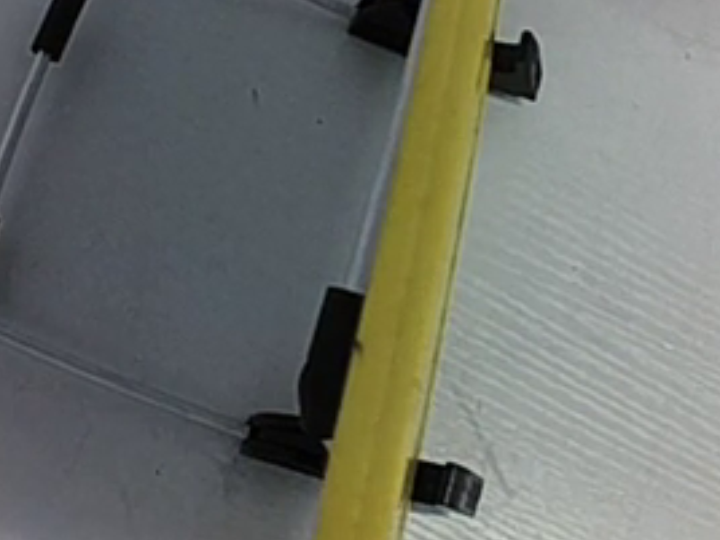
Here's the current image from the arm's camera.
How long would a straight line from pixel (541, 76) to pixel (235, 270) be (millimetres)? Format: JSON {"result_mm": 143}
the depth at pixel (417, 318) (millimetres)? Format: JSON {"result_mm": 75}
Quick one: depth of pixel (385, 12) (millimetres)? Format: JSON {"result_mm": 327}
